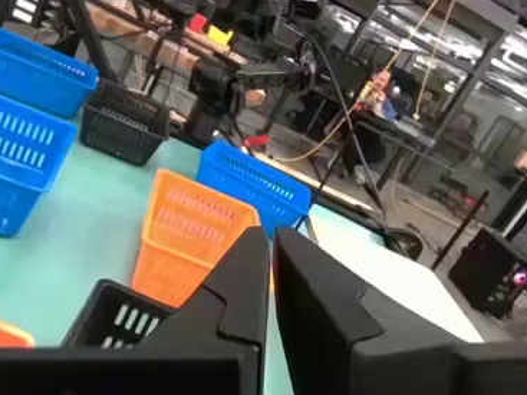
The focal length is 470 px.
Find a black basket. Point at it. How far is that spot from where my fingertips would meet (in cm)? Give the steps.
Where the fingertips would meet: at (280, 254), depth ≈ 10.9 cm
Black basket: at (125, 131), depth ≈ 56.7 cm
Forward = object depth - fingertip depth = 56.7 - 10.9 = 45.8 cm
Right of the fingertips ≈ -14.1 cm
Down from the fingertips ≈ -6.9 cm
Distance = sqrt(forward^2 + right^2 + down^2) = sqrt(45.8^2 + (-14.1)^2 + (-6.9)^2) = 48.4 cm
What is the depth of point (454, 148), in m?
3.924
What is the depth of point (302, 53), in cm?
86.7
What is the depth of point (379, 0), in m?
3.683
